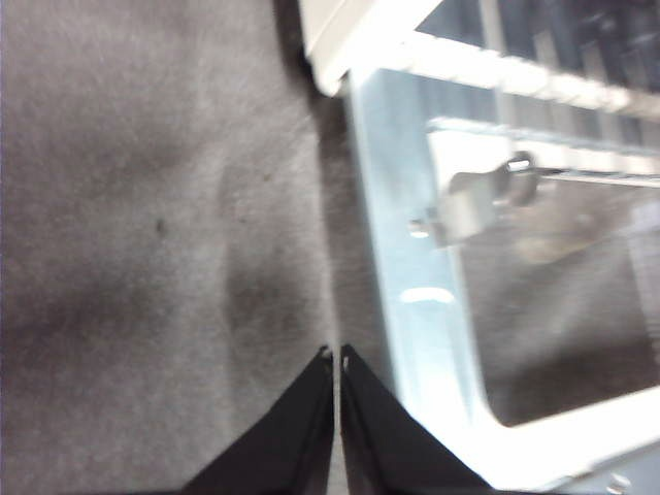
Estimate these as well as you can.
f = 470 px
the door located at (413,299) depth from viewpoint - 14.7 centimeters.
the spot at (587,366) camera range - 23.0 centimeters.
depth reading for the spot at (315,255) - 18.0 centimeters.
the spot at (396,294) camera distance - 14.4 centimeters.
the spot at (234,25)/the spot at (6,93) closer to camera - The spot at (6,93).
